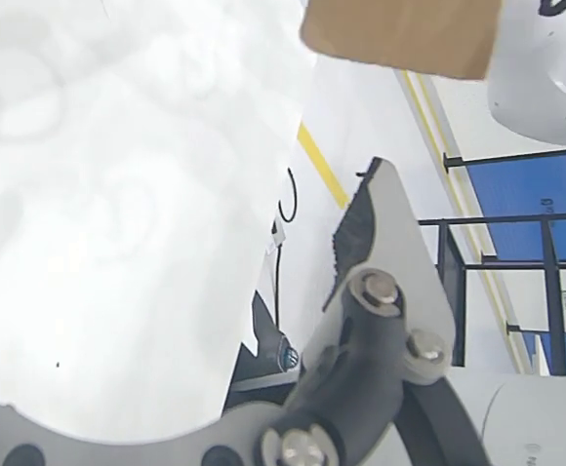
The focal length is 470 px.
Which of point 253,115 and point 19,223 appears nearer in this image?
point 19,223

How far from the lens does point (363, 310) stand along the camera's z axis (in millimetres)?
90

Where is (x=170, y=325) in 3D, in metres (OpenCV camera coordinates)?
(-0.083, 0.071, 0.363)

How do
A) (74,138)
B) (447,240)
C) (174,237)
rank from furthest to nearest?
1. (447,240)
2. (174,237)
3. (74,138)

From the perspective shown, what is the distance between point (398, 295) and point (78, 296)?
231 millimetres

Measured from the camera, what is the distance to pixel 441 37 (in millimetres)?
114

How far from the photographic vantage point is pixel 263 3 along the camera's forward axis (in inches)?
21.08

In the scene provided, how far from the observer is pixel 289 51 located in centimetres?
59.2

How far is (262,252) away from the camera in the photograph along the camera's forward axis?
1.658 ft

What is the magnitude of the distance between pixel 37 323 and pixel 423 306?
0.221 meters

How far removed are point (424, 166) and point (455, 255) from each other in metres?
1.540

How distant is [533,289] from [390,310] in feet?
16.164

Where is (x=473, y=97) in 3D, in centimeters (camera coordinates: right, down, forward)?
(135.8, -98.4, 377.1)

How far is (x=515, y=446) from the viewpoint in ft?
1.553

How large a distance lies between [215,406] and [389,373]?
358 millimetres

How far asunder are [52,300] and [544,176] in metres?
4.322

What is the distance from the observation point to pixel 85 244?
28.3 centimetres

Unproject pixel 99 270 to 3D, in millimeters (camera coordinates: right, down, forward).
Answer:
(-115, 27, 294)

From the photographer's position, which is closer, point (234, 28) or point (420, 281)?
point (420, 281)

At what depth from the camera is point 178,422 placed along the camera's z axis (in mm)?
367

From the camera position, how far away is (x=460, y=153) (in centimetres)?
413.7

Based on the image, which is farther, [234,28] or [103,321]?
[234,28]

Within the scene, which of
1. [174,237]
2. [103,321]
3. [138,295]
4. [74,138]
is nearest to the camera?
[74,138]
